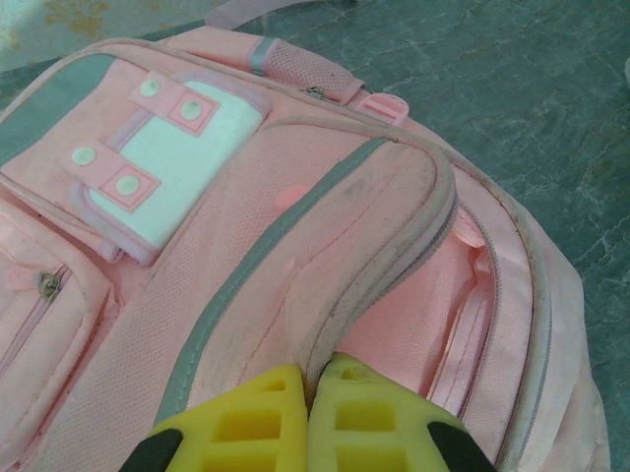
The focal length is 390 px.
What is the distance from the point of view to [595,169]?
1.026 feet

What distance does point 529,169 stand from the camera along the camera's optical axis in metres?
0.317

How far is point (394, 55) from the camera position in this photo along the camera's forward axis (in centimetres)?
37.0

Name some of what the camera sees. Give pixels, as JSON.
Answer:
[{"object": "student bag", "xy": [294, 246]}]

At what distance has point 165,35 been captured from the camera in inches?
15.90

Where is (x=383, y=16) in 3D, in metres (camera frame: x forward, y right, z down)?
(0.389, 0.074, -0.224)

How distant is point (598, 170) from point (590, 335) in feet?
0.447

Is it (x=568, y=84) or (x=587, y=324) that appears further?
(x=568, y=84)

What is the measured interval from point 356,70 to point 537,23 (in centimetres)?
18.3

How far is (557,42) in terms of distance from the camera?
1.184 feet

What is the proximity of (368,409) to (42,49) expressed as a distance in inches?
19.18

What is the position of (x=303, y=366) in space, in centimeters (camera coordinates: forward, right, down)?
(8.4, -0.1, 2.8)

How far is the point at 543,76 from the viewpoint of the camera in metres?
0.349

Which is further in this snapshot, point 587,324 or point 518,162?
point 518,162

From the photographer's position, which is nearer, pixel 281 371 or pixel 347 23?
pixel 281 371

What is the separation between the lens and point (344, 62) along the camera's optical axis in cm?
37.2

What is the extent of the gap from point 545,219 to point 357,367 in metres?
0.281

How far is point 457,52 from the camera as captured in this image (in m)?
0.366
